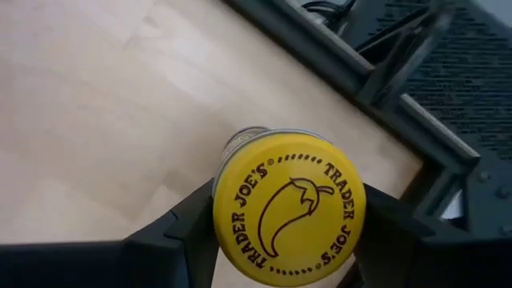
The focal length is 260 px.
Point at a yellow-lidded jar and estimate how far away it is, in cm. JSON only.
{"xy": [290, 199], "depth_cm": 7.7}
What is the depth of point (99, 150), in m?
0.168
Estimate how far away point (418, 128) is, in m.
0.177
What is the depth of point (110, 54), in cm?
16.5
